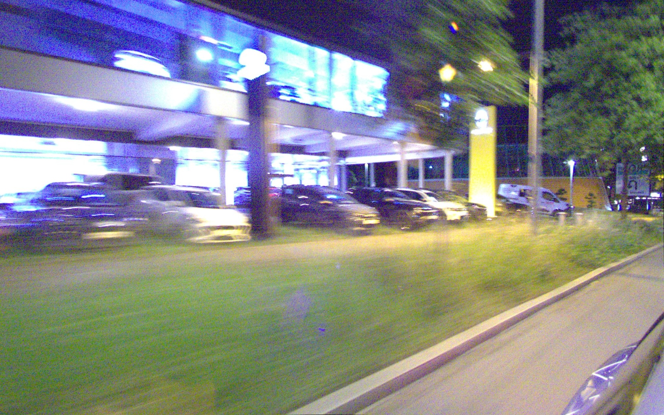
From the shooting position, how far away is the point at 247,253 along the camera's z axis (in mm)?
7877

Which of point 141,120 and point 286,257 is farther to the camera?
point 141,120

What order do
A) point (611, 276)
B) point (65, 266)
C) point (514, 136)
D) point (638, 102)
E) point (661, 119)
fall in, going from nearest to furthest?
point (65, 266) < point (611, 276) < point (661, 119) < point (638, 102) < point (514, 136)

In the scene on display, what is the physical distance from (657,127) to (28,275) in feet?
61.1

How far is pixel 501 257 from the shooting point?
20.8 ft

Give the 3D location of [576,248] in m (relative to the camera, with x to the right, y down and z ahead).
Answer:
(5.71, 0.99, 7.87)

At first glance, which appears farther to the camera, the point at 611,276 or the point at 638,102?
the point at 638,102

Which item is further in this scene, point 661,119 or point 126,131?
point 126,131

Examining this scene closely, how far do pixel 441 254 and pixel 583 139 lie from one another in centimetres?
1200

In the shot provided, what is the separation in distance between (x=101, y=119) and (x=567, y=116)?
20.8m

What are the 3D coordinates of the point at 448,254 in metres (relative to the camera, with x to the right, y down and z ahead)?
(2.26, 0.92, 6.44)

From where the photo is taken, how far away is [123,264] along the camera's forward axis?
252 inches

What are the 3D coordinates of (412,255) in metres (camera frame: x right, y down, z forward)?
(1.61, 0.94, 6.51)

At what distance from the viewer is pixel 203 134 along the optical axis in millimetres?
21156

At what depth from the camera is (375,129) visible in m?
6.80

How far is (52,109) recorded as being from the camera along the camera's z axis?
14072mm

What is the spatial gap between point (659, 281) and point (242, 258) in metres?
8.29

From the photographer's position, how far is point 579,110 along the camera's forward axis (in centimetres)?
1446

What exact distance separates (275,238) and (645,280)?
8.69 metres

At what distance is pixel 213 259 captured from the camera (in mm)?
7123

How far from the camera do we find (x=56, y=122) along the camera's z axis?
16.8 m

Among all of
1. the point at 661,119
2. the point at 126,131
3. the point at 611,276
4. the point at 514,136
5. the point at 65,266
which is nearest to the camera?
the point at 65,266

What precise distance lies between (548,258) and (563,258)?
110 cm
